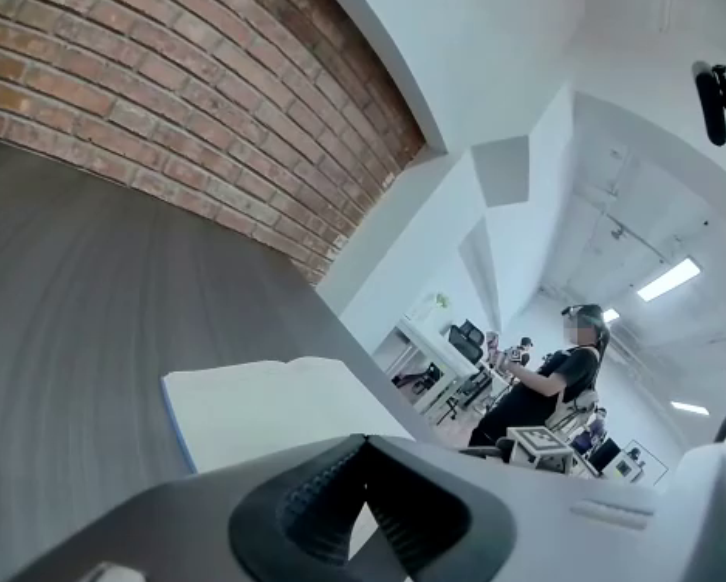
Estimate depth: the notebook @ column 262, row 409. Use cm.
19.7
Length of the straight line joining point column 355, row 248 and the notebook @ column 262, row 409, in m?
0.775
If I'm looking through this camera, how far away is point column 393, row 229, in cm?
84.3
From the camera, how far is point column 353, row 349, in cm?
50.1
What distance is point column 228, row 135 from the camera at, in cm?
49.7
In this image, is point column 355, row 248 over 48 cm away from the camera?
yes
